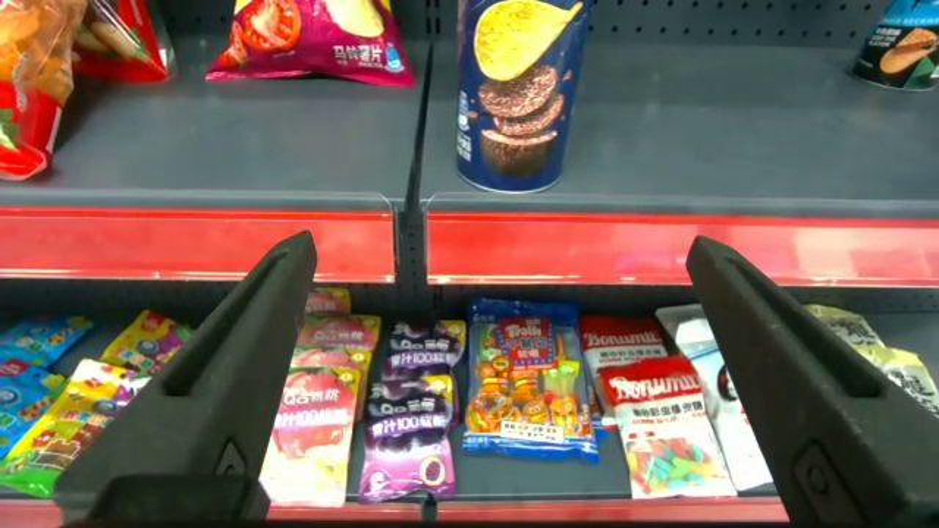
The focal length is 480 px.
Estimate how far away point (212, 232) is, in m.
0.268
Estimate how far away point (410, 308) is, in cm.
73.9
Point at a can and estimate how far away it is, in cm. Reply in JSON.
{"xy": [520, 35], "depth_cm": 21.8}
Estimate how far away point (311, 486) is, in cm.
56.2
